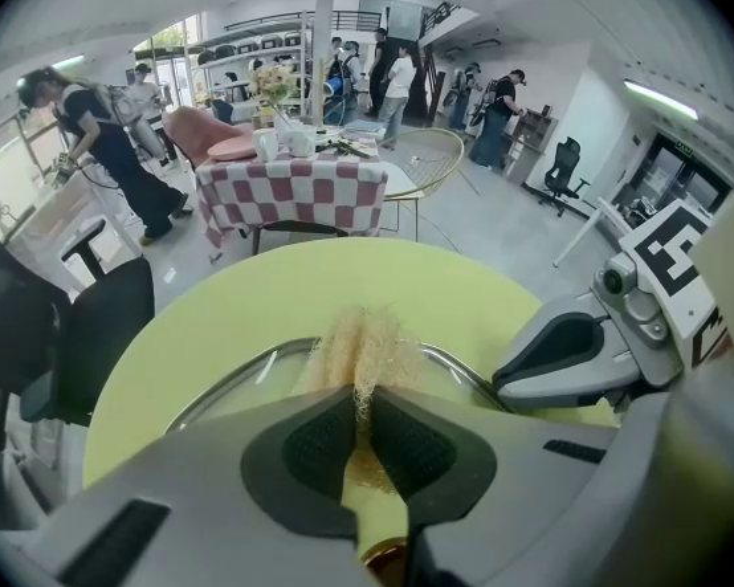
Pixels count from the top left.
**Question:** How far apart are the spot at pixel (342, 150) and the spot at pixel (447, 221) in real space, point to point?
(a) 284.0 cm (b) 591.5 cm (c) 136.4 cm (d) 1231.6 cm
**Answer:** c

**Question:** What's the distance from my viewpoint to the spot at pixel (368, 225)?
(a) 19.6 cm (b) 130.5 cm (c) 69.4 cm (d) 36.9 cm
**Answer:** c

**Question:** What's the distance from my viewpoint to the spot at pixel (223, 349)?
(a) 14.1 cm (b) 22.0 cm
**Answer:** a

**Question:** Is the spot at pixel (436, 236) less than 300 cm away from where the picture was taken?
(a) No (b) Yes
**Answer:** b

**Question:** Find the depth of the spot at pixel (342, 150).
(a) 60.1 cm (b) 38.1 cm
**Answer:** a

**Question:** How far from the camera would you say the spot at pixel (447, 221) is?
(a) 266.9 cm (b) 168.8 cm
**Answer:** b

